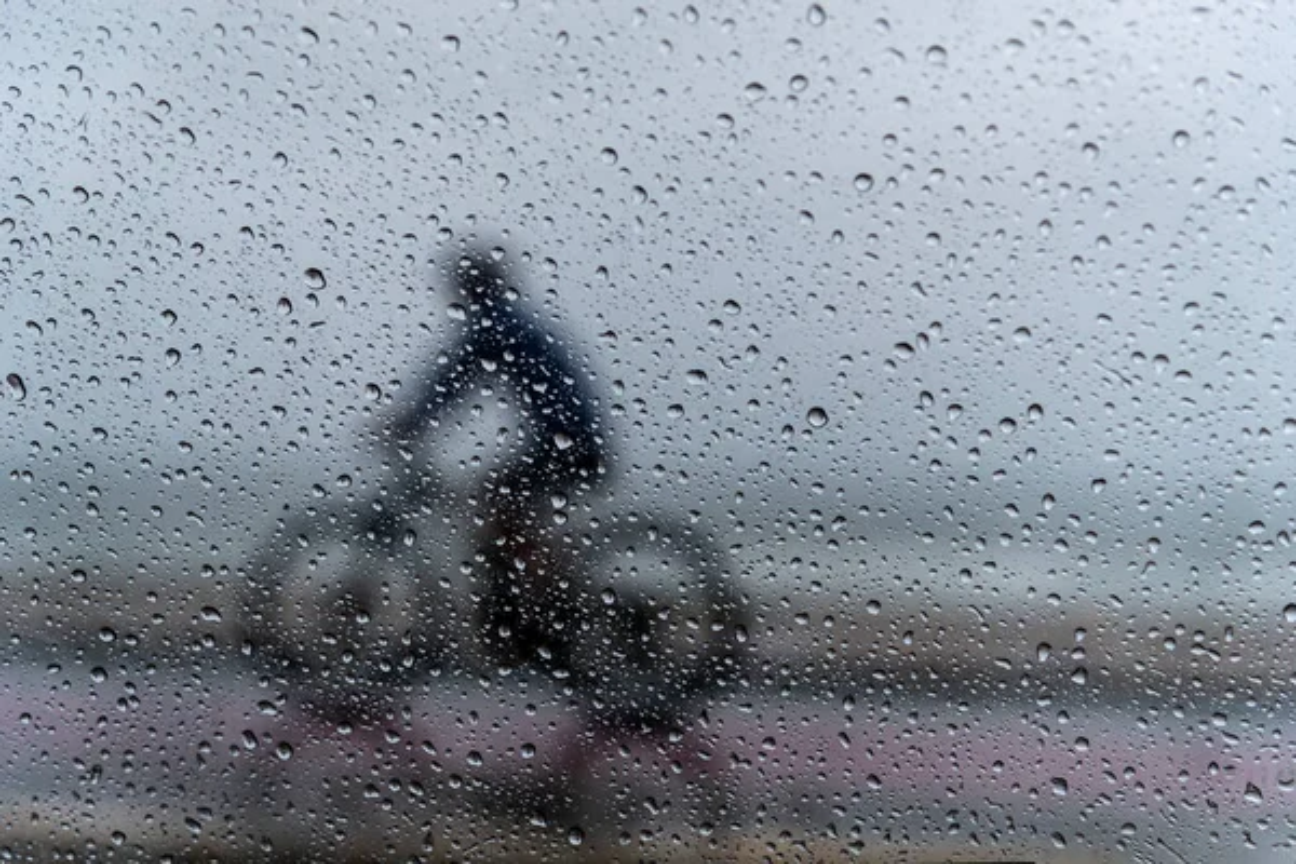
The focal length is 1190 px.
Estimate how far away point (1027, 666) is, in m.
3.987
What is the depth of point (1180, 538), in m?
3.982
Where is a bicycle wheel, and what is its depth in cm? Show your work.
Location: (653, 621)
Endpoints: (649, 720), (657, 519)
Size in the image = sqrt((657 - 649)^2 + (720 - 519)^2) = 201 px
Physical size: about 68.1 cm
Distance from the camera = focal length * physical size / size in the image = 1190 * 68.1 / 201 = 403.2 cm
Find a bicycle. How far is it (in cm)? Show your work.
Location: (450, 618)
Endpoints: (243, 597), (744, 618)
Size in the image = sqrt((744 - 243)^2 + (618 - 597)^2) = 501 px
Physical size: about 171.5 cm
Distance from the camera = focal length * physical size / size in the image = 1190 * 171.5 / 501 = 407.4 cm
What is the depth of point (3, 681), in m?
4.207
